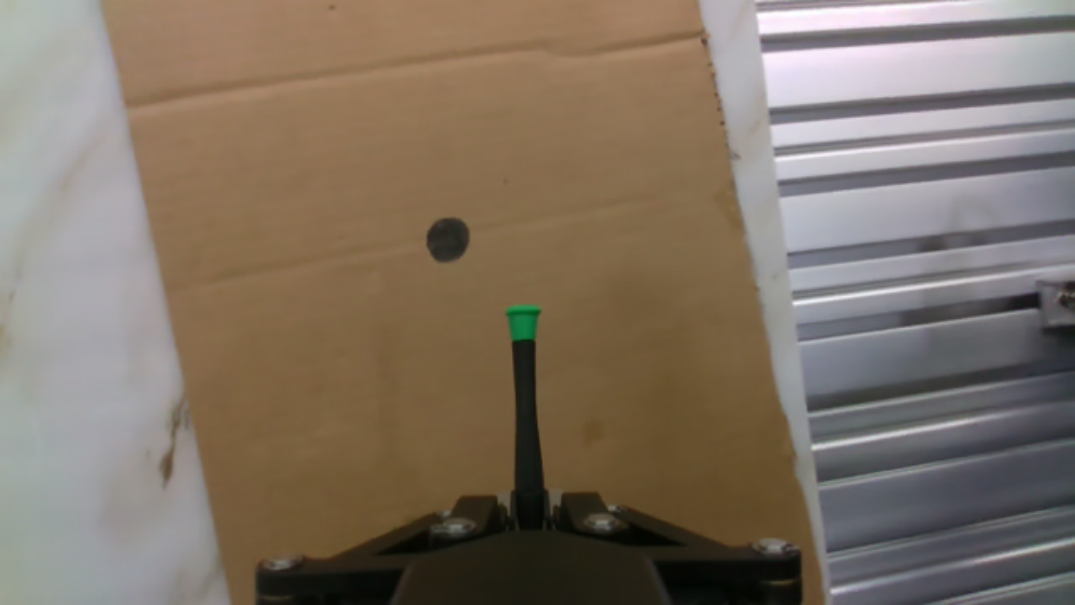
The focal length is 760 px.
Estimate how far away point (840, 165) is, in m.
0.426
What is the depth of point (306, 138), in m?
0.369
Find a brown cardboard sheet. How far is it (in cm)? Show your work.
Position in the image: (345, 120)
Endpoints: (182, 361), (741, 241)
Span in the image = √((741 − 182)² + (361 − 241)²) = 572 px
True span ≈ 28.6 cm
Depth = focal length × true span ÷ span in the image = 760 × 28.6 ÷ 572 = 38.0 cm
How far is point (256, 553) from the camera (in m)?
0.363
